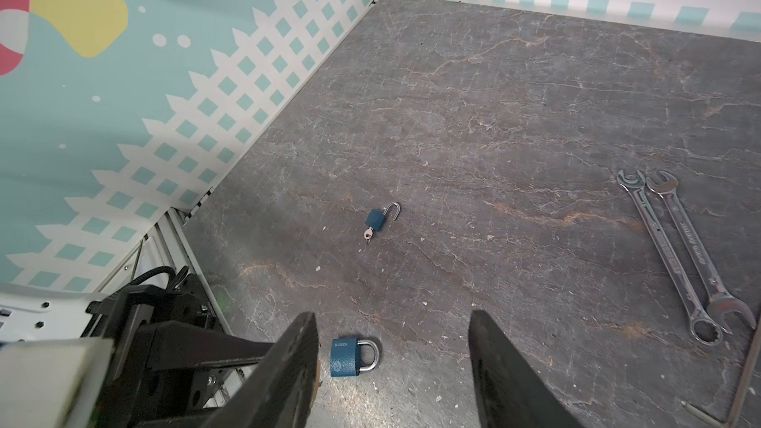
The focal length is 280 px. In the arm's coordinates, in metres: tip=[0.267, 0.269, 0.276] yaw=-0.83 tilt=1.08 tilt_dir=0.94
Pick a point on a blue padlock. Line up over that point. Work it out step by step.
Blue padlock: pixel (345, 352)
Spot straight below the gripper: (475, 355)
Error right in the image: about -0.151 m
Error up in the image: about 0.005 m
Image right, in the arm's axes = (cos(yaw), sin(yaw)) = (cos(-0.83), sin(-0.83)) = (0.675, -0.738)
Image up, in the arm's axes = (-sin(yaw), cos(yaw)) = (0.738, 0.675)
Move = error right * image right + error up * image up = -0.151 * (0.675, -0.738) + 0.005 * (0.738, 0.675) = (-0.098, 0.115) m
Goal = tip + move = (0.267, 0.269) + (-0.098, 0.115) = (0.169, 0.384) m
Distance to move = sqrt((-0.098)^2 + 0.115^2) = 0.151 m
Lined up to begin with (within 0.02 m)? 0.151 >= 0.02, so no
